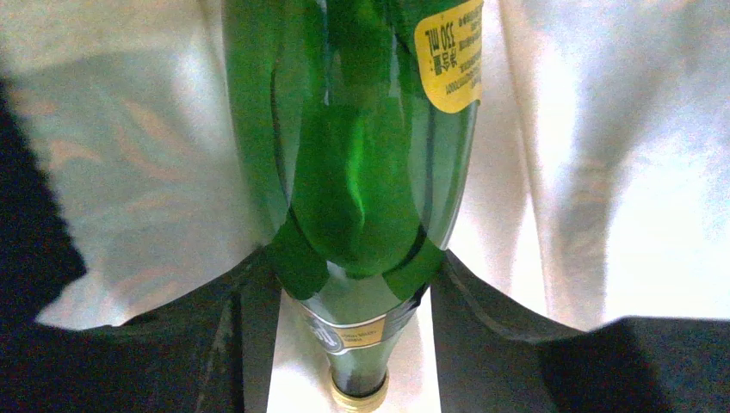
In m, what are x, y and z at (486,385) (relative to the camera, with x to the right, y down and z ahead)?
(0.022, 0.034, 0.071)

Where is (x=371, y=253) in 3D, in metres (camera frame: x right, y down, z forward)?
(0.000, 0.014, 0.104)

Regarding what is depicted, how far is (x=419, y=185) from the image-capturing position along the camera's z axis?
0.099 metres

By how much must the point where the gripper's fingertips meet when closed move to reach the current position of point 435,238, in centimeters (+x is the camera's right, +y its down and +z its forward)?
(2.5, -0.8, -3.4)

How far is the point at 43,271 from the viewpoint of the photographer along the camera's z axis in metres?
0.137

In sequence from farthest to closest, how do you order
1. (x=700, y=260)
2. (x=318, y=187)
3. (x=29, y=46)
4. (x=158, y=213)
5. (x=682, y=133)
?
(x=700, y=260)
(x=682, y=133)
(x=158, y=213)
(x=29, y=46)
(x=318, y=187)

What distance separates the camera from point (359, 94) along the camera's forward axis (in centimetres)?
8.1

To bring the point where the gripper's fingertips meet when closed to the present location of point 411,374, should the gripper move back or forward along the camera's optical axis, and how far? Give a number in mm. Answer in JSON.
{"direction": "forward", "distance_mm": 51}

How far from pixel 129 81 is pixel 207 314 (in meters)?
0.091

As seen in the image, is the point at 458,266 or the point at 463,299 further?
the point at 458,266

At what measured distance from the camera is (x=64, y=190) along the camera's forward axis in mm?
130

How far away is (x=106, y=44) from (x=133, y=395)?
0.366 feet

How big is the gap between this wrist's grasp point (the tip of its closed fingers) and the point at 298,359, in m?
0.069

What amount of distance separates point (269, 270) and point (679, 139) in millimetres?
217

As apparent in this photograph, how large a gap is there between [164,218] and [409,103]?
0.108m

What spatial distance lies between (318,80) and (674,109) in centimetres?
20.1

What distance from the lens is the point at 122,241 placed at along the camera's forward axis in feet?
0.463

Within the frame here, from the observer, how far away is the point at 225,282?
0.098 meters

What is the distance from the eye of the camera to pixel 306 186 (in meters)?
0.093

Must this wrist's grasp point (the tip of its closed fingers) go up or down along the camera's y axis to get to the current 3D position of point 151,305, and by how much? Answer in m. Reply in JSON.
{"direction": "down", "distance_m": 0.023}

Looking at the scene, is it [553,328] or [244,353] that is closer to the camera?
[553,328]

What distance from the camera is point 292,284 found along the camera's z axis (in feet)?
0.376

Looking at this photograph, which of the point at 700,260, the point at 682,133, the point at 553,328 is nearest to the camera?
the point at 553,328

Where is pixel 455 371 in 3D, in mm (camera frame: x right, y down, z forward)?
(22, 43, 96)

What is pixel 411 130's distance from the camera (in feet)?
0.291

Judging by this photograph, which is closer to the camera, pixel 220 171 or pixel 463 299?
pixel 463 299

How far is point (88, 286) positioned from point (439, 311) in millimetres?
134
